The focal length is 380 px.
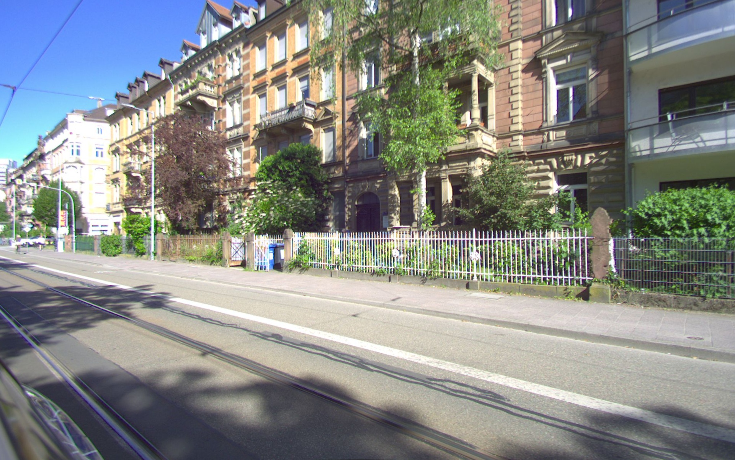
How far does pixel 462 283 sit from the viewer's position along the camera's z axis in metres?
9.84

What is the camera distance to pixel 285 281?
38.5ft

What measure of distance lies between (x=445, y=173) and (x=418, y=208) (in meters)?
1.80

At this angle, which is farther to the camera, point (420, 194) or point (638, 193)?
point (420, 194)

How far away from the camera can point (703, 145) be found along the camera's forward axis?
1009cm

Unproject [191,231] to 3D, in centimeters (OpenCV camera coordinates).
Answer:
(-1057, 19, 2376)

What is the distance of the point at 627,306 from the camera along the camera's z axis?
7.16 meters

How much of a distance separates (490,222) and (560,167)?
3726 mm

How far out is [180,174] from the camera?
20123mm

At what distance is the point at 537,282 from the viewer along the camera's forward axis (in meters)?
9.46

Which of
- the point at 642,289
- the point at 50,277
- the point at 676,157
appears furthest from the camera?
the point at 50,277

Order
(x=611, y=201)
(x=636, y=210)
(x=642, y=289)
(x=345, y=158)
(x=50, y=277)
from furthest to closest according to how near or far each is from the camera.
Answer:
(x=345, y=158), (x=50, y=277), (x=611, y=201), (x=636, y=210), (x=642, y=289)

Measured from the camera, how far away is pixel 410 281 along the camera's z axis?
426 inches

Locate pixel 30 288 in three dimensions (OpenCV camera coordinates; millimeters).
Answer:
(-9800, 1705, 11282)

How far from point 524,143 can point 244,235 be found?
12635 mm

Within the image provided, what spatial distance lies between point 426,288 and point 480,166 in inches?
212

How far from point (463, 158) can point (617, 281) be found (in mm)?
7473

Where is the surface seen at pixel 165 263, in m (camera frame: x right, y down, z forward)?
(-10.57, 1.80, 20.58)

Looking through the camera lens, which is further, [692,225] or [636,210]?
[636,210]

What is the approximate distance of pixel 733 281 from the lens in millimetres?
6691

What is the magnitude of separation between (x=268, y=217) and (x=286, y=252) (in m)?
2.41

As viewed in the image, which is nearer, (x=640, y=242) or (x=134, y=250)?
(x=640, y=242)

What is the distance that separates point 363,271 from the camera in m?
12.0
